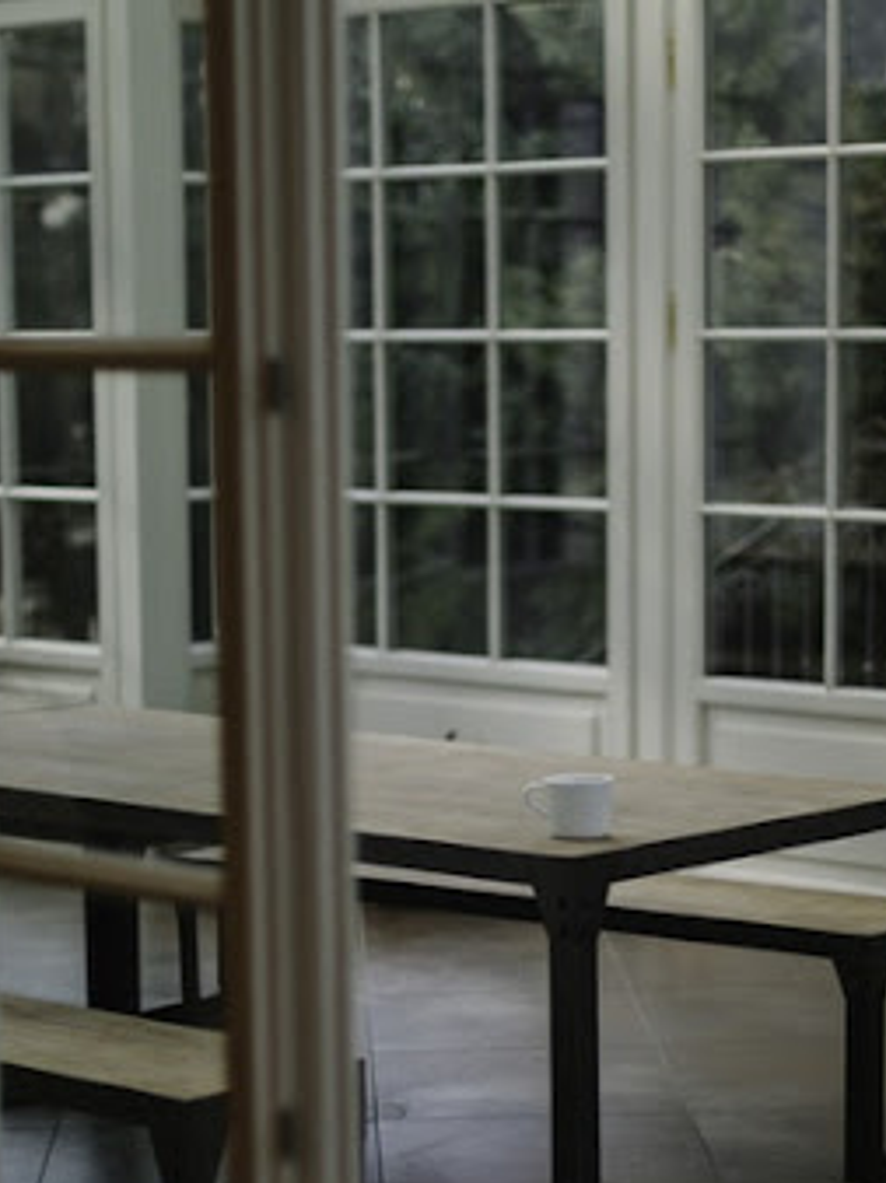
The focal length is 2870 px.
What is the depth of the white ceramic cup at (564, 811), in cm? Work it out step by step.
Endpoints: (524, 798), (614, 798)
True size ≈ 14.1 cm
Size in the image = 614 − 524 = 90 px
Distance from the camera = focal length × true size ÷ size in the image = 2870 × 14.1 ÷ 90 = 449.6 cm
